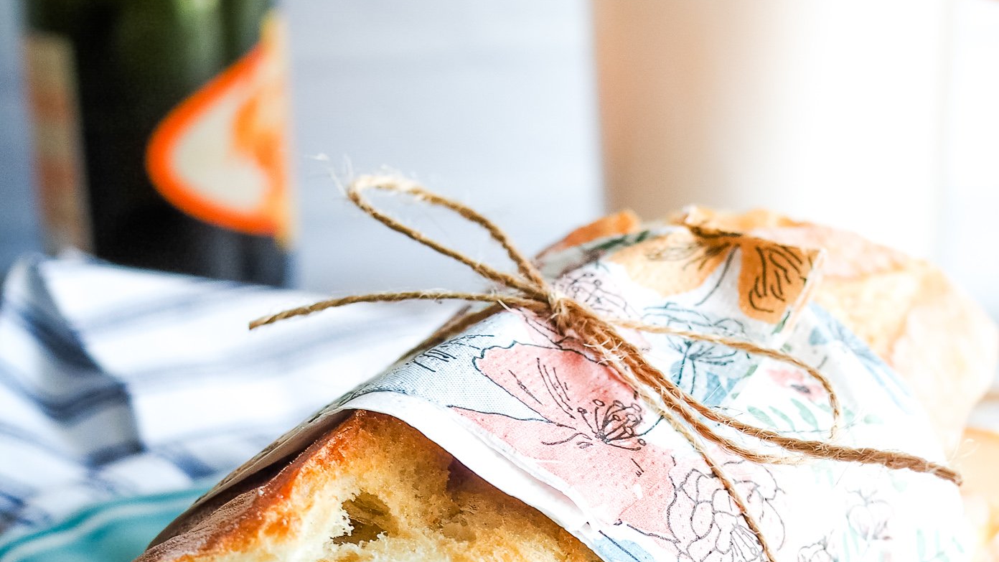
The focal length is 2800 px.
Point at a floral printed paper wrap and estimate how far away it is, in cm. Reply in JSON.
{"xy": [673, 494], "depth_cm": 35.6}
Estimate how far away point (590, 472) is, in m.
0.351
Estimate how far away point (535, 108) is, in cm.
71.0
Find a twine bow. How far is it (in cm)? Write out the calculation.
Location: (619, 357)
Edges: (345, 191), (959, 481)
Span in pixels = sqrt((959 - 345)^2 + (481 - 191)^2) = 679 px
Actual span: about 8.8 cm
Distance from the camera = focal length * actual span / span in pixels = 2800 * 8.8 / 679 = 36.3 cm
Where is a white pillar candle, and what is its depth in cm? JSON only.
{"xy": [759, 24], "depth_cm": 56.1}
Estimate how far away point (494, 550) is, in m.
0.347
